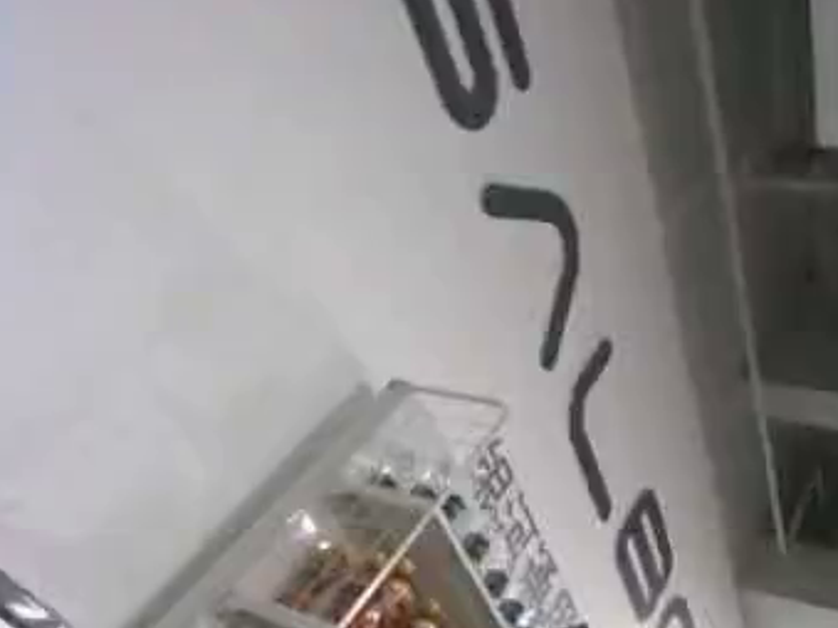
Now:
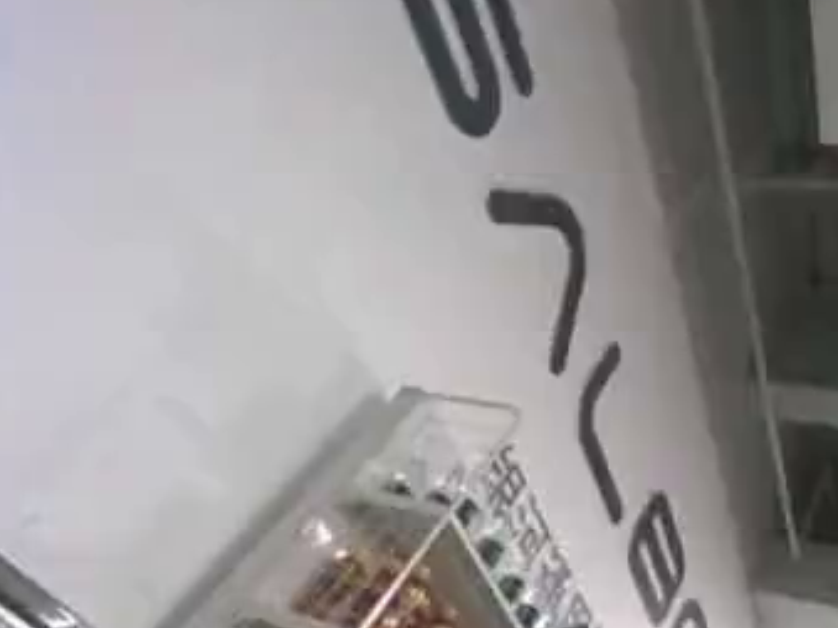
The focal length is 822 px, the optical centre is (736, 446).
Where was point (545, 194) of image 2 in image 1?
[539, 189]
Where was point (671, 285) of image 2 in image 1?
[664, 283]
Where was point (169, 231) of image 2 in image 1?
[158, 218]
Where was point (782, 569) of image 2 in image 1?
[769, 569]
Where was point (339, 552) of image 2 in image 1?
[322, 545]
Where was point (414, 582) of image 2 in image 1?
[397, 576]
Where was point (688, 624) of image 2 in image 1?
[674, 621]
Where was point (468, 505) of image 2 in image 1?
[454, 500]
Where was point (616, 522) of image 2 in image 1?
[604, 519]
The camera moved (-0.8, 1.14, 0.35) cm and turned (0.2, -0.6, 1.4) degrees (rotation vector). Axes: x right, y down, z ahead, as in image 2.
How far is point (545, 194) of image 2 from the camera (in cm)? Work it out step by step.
In image 1: (539, 189)
Lens distortion: small
Without the rotation = (539, 189) rotated by (-0.2, 0.6, -1.4) degrees = (542, 198)
Parallax in y = 198 - 194 = 4 px, too small to triangulate
Estimated depth ≈ 279.2 cm
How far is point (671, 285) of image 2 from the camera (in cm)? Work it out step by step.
In image 1: (664, 283)
Lens distortion: small
Without the rotation = (664, 283) rotated by (-0.2, 0.6, -1.4) degrees = (669, 288)
Parallax in y = 288 - 285 = 3 px, too small to triangulate
Estimated depth ≈ 387.5 cm
